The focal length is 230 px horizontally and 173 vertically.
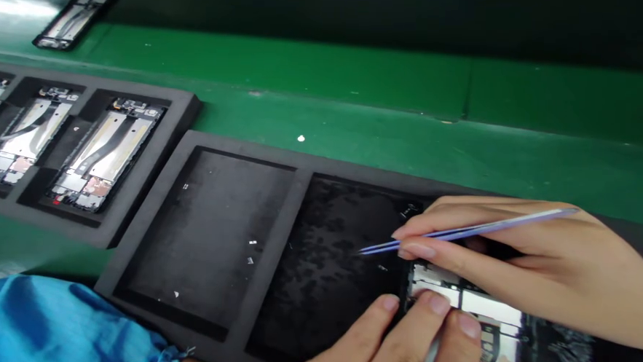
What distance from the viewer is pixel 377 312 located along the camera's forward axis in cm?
19.5

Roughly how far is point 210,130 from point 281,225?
0.153 meters

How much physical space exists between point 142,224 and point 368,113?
273 millimetres

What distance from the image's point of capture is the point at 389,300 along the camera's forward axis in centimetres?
20.1

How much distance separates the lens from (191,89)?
0.235m

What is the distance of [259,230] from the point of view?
21.6 centimetres

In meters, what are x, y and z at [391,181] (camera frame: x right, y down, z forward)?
(0.055, -0.002, 0.224)

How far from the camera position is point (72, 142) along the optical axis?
0.644ft

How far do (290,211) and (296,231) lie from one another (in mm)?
32

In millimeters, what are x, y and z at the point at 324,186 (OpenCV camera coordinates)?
(0, 6, 234)

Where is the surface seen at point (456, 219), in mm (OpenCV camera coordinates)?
(73, 27, 169)

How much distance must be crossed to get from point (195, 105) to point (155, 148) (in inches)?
3.12

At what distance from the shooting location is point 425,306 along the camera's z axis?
0.196m

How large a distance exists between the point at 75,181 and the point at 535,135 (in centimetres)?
47.2

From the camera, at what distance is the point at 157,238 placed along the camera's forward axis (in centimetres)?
19.8

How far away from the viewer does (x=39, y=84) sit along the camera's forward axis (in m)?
0.188

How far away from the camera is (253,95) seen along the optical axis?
0.819 feet

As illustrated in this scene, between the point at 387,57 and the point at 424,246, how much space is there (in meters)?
0.293
